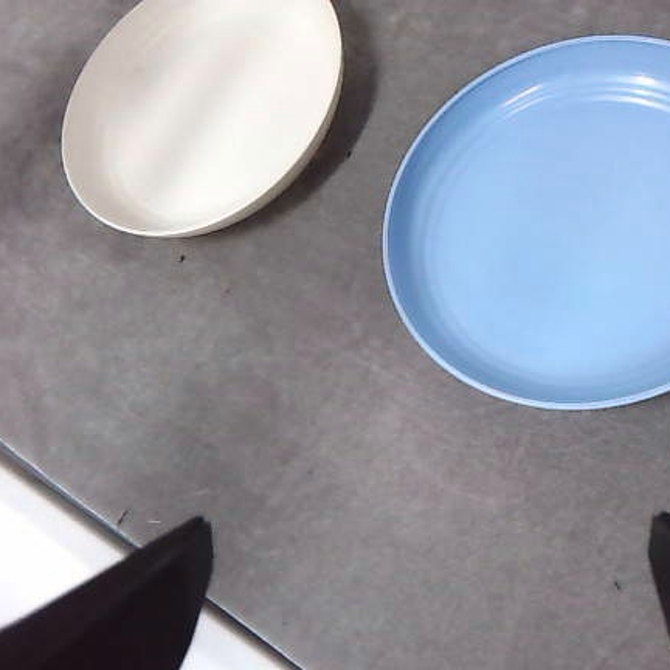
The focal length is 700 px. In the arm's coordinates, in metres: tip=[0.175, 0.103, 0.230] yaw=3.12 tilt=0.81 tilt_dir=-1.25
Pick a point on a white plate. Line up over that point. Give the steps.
White plate: at (203, 109)
Going straight down, the gripper lands at: (588, 608)
Error right in the image ≈ -0.220 m
Error up in the image ≈ 0.309 m
Image right, in the arm's axes = (cos(yaw), sin(yaw)) = (cos(3.12), sin(3.12)) = (-1.000, 0.022)
Image up, in the arm's axes = (-sin(yaw), cos(yaw)) = (-0.022, -1.000)
Move = error right * image right + error up * image up = -0.220 * (-1.000, 0.022) + 0.309 * (-0.022, -1.000) = (0.213, -0.314) m
New position = tip + move = (0.175, 0.103) + (0.213, -0.314) = (0.388, -0.211) m
Distance to move = sqrt(0.213^2 + (-0.314)^2) = 0.379 m
Lined up before moving (within 0.02 m)? 0.379 >= 0.02, so no
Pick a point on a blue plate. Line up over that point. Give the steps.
Blue plate: at (597, 217)
Going straight down, the gripper lands at: (588, 608)
Error right in the image ≈ 0.021 m
Error up in the image ≈ 0.187 m
Image right, in the arm's axes = (cos(yaw), sin(yaw)) = (cos(3.12), sin(3.12)) = (-1.000, 0.022)
Image up, in the arm's axes = (-sin(yaw), cos(yaw)) = (-0.022, -1.000)
Move = error right * image right + error up * image up = 0.021 * (-1.000, 0.022) + 0.187 * (-0.022, -1.000) = (-0.025, -0.187) m
New position = tip + move = (0.175, 0.103) + (-0.025, -0.187) = (0.150, -0.084) m
Distance to move = sqrt((-0.025)^2 + (-0.187)^2) = 0.189 m
Lined up before moving (within 0.02 m)? 0.189 >= 0.02, so no
